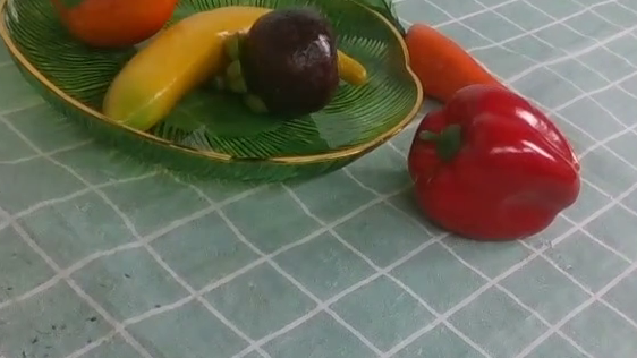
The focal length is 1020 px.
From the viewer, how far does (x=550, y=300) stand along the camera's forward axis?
57.9cm

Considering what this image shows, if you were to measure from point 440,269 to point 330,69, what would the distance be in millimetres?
127

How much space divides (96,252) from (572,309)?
10.44 inches

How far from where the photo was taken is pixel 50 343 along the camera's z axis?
44.7cm

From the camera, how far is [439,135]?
0.57m

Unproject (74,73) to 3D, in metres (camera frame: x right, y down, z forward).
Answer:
(-0.139, -0.060, 0.582)

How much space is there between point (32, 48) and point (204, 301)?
0.19 m

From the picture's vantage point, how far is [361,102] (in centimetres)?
62.3

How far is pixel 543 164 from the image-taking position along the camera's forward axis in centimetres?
56.4

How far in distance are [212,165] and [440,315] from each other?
0.473 ft

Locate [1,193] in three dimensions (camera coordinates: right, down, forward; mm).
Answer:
(-159, 7, 509)

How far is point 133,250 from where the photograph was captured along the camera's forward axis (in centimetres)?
51.1

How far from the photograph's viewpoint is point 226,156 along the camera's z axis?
0.52 meters

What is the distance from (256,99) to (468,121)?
0.12m

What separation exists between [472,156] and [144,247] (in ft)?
0.60

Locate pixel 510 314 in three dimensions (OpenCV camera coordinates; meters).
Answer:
(0.105, 0.074, 0.560)

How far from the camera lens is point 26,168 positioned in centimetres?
53.0

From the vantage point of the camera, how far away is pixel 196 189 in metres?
0.56
